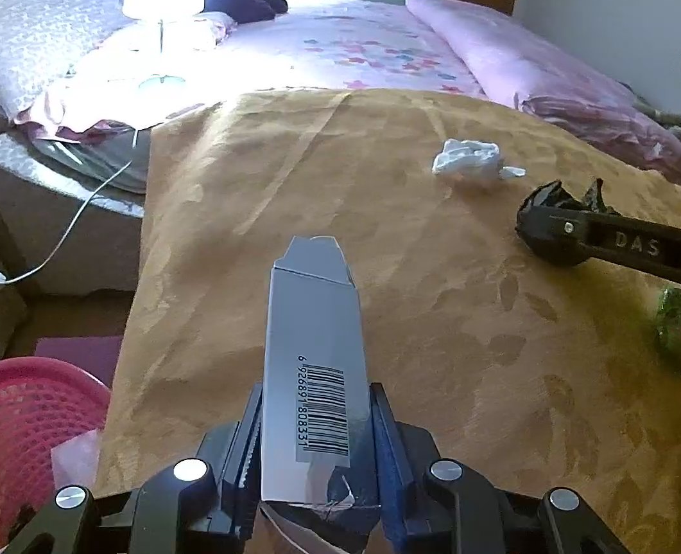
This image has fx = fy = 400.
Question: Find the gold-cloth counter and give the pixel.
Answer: (443, 270)

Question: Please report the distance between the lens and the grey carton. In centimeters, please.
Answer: 11.2

